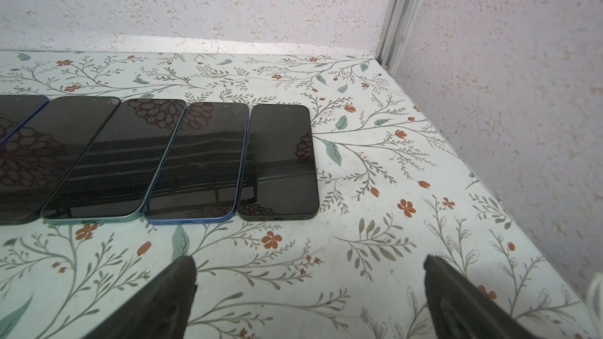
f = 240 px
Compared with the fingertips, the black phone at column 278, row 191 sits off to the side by 2.7 cm left.
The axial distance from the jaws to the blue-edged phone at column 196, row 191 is 10.4 cm.
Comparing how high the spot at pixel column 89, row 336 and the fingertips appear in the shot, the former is lower.
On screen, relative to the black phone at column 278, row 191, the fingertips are lower.
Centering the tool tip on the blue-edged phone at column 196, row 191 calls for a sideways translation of 9.8 cm left.
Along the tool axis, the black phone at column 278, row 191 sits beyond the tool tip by 11.1 cm.
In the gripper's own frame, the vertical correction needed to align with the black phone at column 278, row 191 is 5.4 cm down.
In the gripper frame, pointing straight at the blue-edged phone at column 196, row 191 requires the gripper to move down.
